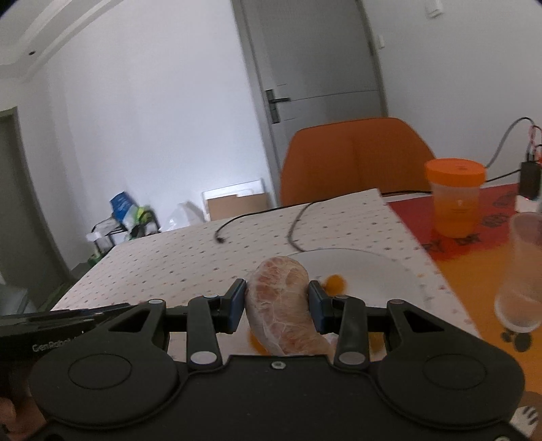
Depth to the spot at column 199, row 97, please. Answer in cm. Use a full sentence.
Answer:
The spot at column 199, row 97 sits 157.4 cm from the camera.
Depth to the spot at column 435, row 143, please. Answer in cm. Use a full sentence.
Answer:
The spot at column 435, row 143 sits 101.0 cm from the camera.
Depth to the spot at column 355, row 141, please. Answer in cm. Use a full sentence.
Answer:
The spot at column 355, row 141 sits 71.3 cm from the camera.
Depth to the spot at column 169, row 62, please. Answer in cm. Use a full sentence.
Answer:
The spot at column 169, row 62 sits 146.9 cm from the camera.
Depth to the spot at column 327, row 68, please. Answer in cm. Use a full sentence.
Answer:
The spot at column 327, row 68 sits 143.0 cm from the camera.
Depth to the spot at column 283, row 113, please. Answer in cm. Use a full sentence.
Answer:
The spot at column 283, row 113 sits 157.9 cm from the camera.
